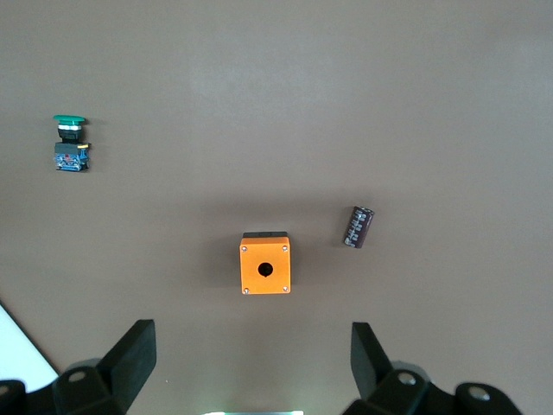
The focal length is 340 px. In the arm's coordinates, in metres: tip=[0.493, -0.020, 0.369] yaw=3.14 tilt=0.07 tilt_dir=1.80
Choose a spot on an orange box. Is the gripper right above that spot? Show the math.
Orange box: at (263, 250)
Where the gripper would land: (265, 203)
Error right in the image ~ -0.002 m
Error up in the image ~ -0.059 m
Image right, in the arm's axes = (cos(yaw), sin(yaw)) = (cos(3.14), sin(3.14)) = (-1.000, 0.002)
Image up, in the arm's axes = (-sin(yaw), cos(yaw)) = (-0.002, -1.000)
Move = error right * image right + error up * image up = -0.002 * (-1.000, 0.002) + (-0.059) * (-0.002, -1.000) = (0.002, 0.059) m
Target = tip + move = (0.493, -0.020) + (0.002, 0.059) = (0.495, 0.039) m
Length of the move = sqrt(0.002**2 + 0.059**2) = 0.059 m
Lined up (within 0.02 m)? 0.059 >= 0.02, so no
